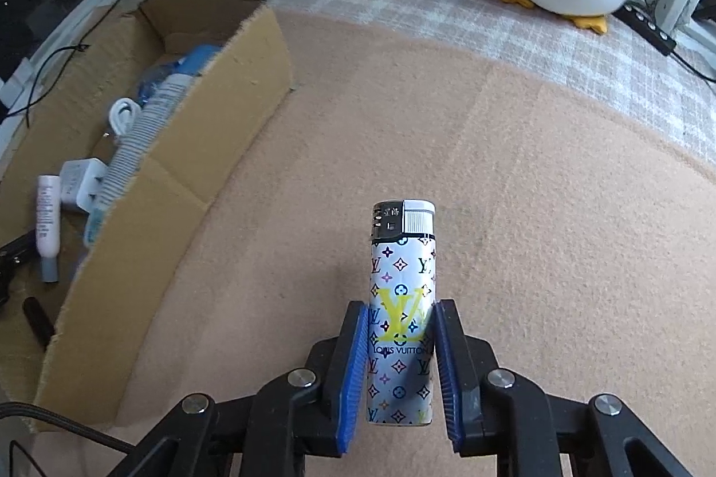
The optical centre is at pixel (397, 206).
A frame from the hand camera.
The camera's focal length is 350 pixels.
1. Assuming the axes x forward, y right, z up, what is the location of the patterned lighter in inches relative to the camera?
4.6, 0.0, -0.4
